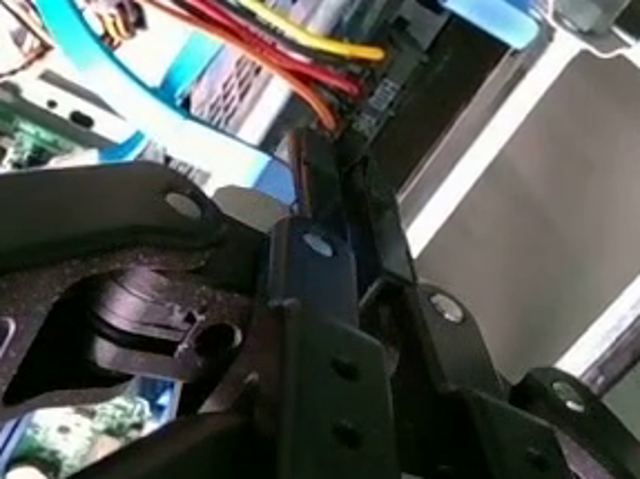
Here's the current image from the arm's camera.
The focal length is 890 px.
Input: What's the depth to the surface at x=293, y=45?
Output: About 152 mm.
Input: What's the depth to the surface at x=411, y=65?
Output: About 151 mm.
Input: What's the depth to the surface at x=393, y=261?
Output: About 135 mm.
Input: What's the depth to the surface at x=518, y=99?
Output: About 166 mm.
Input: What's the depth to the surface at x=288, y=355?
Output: About 91 mm.
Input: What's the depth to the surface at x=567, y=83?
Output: About 265 mm.
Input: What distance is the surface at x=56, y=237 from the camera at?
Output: 93 mm.
